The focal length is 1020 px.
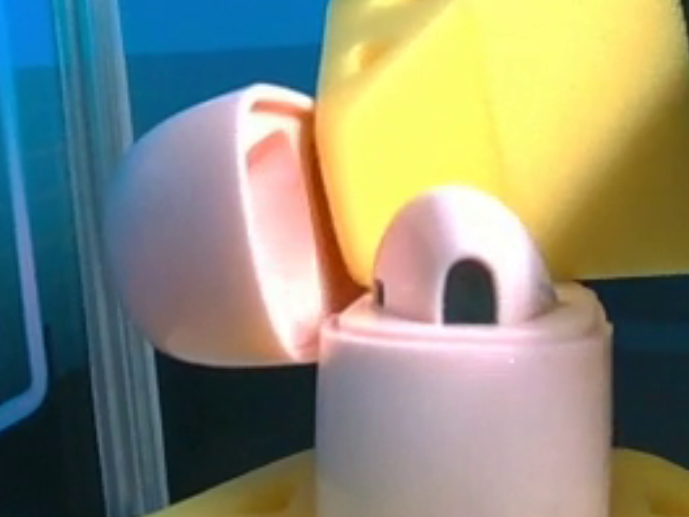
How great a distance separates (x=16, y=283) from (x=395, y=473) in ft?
2.559

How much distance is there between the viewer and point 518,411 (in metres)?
0.062

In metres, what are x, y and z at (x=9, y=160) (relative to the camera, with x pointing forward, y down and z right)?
(0.790, -0.075, -0.250)

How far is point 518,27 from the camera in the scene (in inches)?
3.92

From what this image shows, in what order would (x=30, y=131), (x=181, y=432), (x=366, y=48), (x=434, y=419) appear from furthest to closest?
1. (x=181, y=432)
2. (x=30, y=131)
3. (x=366, y=48)
4. (x=434, y=419)

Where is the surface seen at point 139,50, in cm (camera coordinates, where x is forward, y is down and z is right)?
(83.5, -17.0, -16.5)

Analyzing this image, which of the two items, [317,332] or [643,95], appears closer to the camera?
[317,332]

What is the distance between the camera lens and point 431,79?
0.092 meters

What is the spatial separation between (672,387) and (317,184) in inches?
27.35

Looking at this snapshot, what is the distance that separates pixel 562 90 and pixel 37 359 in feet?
2.538

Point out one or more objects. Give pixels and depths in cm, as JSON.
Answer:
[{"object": "case lid", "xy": [210, 231], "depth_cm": 7.2}, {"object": "pale pink earbud", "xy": [463, 251], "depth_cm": 6.6}, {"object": "pale pink charging case", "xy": [458, 510], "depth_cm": 6.3}]

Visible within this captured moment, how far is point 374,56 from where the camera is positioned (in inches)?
3.75

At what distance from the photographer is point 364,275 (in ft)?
0.285

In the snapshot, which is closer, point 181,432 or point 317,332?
point 317,332

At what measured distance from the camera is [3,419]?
797mm

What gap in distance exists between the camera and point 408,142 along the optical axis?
91 millimetres

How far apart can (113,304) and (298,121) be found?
80.7 cm

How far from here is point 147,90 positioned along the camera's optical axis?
0.841m
